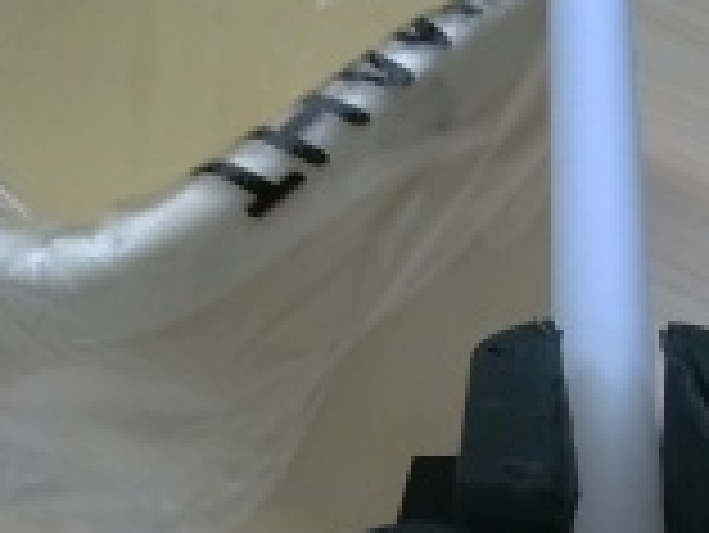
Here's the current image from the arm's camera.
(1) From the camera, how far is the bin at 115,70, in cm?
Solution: Estimated at 31.5 centimeters.
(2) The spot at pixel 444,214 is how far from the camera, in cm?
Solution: Roughly 19.4 centimeters from the viewpoint.
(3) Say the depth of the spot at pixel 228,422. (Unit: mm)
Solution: The camera is 191 millimeters from the spot at pixel 228,422.
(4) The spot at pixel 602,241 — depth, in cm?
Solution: I'd say 12.4 centimeters.
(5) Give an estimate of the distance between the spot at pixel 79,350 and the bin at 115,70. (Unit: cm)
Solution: Around 17.0 centimeters, point to point.
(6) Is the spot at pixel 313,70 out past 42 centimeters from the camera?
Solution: No
